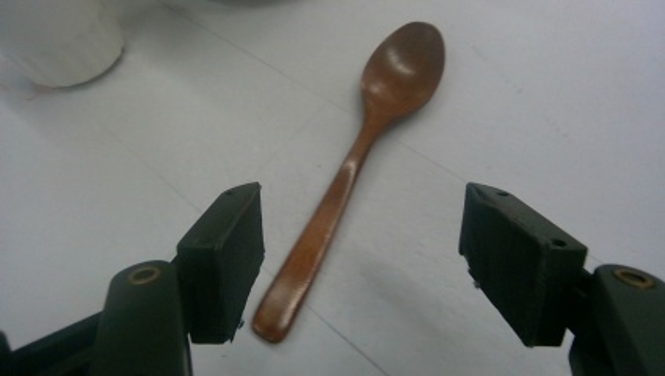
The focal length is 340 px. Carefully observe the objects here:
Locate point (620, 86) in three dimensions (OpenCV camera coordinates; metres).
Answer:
(0.166, -0.058, 0.193)

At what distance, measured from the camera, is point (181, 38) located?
22.4 cm

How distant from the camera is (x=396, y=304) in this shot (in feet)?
0.469

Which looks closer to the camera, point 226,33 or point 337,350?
point 337,350

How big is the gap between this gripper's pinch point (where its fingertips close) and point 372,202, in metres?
0.054

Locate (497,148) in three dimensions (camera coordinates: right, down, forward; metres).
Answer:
(0.087, -0.021, 0.177)

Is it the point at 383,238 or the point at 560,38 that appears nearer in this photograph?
the point at 383,238

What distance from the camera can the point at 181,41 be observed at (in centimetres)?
22.2

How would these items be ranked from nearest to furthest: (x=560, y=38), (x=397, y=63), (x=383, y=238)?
(x=383, y=238)
(x=397, y=63)
(x=560, y=38)

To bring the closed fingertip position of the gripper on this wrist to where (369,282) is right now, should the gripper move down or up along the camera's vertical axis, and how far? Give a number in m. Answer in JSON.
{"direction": "down", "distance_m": 0.033}

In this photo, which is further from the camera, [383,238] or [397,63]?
[397,63]

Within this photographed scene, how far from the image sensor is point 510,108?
18.8 centimetres

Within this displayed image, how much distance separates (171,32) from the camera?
0.227 meters

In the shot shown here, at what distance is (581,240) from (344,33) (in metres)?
0.176

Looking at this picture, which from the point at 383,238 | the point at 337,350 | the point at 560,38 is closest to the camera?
the point at 337,350

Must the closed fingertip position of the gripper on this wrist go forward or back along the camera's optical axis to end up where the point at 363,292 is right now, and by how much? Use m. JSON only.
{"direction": "forward", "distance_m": 0.033}

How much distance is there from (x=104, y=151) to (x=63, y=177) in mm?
24

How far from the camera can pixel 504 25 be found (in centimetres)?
21.8

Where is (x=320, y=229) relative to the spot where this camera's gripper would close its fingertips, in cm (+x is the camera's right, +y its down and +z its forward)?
(-1.4, 1.0, 4.1)

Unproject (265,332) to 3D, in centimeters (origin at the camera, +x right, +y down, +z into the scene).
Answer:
(-2.6, 5.7, 13.4)

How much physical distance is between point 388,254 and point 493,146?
82 mm

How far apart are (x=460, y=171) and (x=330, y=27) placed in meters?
0.128

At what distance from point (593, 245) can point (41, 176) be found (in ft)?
0.906

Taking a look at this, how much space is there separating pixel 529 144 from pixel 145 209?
0.199 meters

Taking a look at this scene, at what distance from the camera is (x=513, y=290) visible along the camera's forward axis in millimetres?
77

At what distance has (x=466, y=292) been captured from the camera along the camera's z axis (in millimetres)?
145

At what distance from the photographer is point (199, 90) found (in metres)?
0.202
